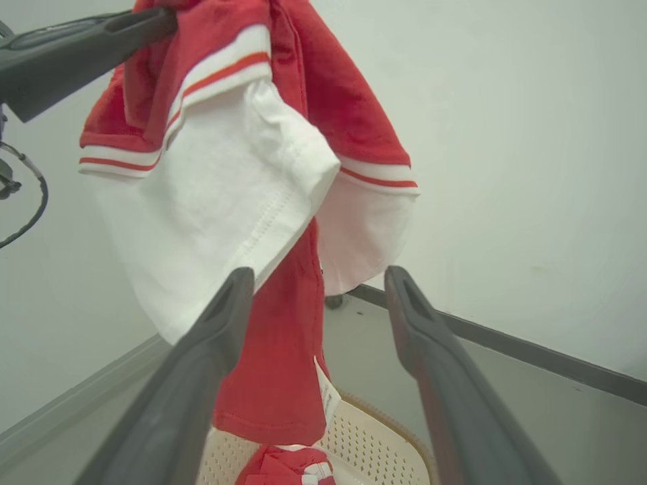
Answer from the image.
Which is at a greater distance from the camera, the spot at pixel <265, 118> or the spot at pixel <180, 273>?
The spot at pixel <180, 273>.
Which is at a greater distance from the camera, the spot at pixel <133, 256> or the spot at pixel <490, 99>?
The spot at pixel <490, 99>.
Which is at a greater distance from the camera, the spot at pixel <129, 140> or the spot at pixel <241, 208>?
The spot at pixel <129, 140>.
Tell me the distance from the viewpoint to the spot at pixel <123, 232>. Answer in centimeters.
About 17.0 centimetres.
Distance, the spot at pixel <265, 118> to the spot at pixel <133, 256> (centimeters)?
About 10.3 centimetres.
